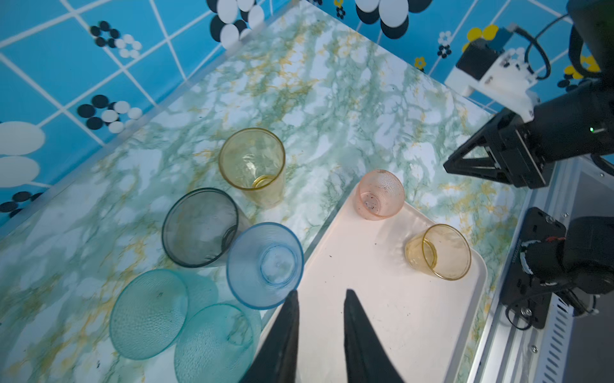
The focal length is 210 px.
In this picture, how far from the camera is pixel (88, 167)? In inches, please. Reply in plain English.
It's 15.7 inches away.
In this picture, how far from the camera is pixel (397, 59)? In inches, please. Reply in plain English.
It's 21.8 inches away.
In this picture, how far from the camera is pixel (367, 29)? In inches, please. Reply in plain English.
It's 24.2 inches away.
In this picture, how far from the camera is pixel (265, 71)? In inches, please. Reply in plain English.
It's 19.8 inches away.
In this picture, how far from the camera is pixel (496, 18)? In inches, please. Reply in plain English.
It's 17.7 inches away.
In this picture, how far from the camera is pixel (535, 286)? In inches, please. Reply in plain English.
It's 14.4 inches away.
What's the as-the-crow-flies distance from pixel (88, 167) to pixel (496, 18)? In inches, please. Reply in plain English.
They're about 33.6 inches apart.
